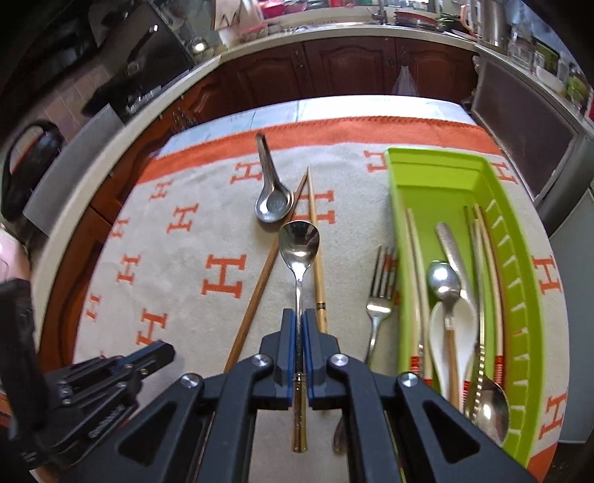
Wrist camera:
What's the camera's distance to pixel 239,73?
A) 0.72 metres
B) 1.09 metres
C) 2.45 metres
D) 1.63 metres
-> A)
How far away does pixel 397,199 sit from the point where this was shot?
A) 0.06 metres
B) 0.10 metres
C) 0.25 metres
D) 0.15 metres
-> D)
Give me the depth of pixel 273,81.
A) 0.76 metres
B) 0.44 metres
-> A)
